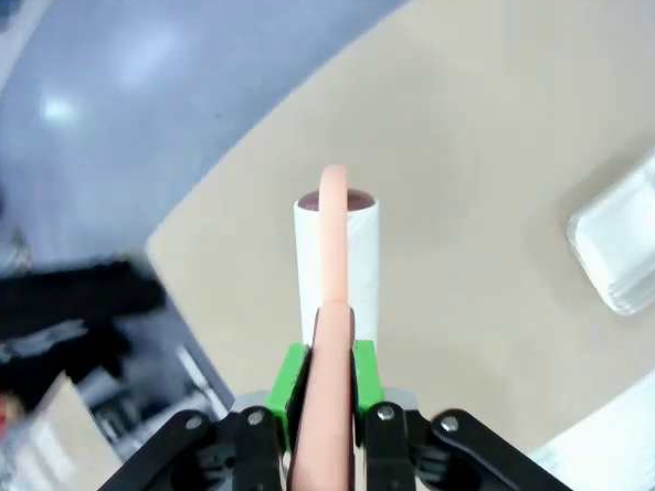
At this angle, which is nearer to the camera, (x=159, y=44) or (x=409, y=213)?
(x=409, y=213)

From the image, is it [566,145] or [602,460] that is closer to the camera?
[566,145]

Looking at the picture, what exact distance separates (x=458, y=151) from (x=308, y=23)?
1.256 metres

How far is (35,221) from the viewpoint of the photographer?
2.102 metres

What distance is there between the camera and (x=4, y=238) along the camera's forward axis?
229.3 cm

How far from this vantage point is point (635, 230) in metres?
0.387

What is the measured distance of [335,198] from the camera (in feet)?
0.556

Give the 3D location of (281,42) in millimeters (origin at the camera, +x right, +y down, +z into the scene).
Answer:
(-184, -818, 1466)

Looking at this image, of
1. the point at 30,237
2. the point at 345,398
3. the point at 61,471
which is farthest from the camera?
the point at 30,237

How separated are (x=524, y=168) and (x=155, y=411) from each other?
2076mm

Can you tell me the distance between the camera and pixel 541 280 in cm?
43.3

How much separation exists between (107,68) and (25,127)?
37.63 inches

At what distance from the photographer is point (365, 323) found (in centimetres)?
20.0

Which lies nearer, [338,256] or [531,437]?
[338,256]

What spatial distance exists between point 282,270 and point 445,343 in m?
0.238

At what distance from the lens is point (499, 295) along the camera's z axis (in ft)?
1.481

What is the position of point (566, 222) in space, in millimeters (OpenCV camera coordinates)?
(284, -30, 419)

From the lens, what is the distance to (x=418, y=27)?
18.28 inches

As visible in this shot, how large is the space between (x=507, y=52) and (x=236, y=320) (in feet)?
1.729

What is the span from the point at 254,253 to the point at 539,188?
0.386 m

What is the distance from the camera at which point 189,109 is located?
1620 mm

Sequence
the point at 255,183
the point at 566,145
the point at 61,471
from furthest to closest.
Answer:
the point at 61,471 → the point at 255,183 → the point at 566,145

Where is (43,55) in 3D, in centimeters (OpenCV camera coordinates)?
(-197.6, -135.2, 207.6)
